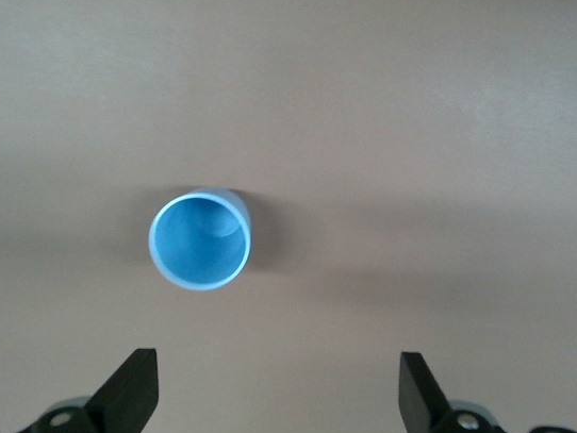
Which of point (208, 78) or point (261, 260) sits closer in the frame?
point (208, 78)

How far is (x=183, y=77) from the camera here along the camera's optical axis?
39.8 centimetres

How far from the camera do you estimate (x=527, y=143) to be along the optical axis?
41.5 cm

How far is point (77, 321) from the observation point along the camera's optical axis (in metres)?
0.455

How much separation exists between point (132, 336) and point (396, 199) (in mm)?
322

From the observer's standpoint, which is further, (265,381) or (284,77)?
(265,381)

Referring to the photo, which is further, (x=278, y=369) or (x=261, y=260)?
(x=278, y=369)

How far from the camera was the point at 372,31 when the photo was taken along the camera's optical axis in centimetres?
38.9

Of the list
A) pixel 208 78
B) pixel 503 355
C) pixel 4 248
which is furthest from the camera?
pixel 503 355

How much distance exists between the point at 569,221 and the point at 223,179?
0.377 meters

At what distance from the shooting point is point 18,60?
39.4 cm

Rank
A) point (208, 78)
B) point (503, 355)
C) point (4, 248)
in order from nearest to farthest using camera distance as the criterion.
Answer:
1. point (208, 78)
2. point (4, 248)
3. point (503, 355)

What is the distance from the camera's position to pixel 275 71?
397mm

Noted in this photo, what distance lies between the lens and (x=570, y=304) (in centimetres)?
45.6

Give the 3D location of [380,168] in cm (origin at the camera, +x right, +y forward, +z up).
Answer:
(9.5, 42.0, 4.9)

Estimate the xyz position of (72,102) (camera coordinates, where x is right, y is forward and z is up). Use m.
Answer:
(-0.207, 0.403, 0.110)

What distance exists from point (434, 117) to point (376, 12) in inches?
4.61

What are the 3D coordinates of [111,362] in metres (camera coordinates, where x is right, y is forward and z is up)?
(-0.196, 0.466, -0.162)

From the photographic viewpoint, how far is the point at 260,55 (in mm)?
394

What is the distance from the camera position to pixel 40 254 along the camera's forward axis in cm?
43.7

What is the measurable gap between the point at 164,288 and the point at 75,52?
24.8 centimetres

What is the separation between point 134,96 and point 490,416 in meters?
0.539

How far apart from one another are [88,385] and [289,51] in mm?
421
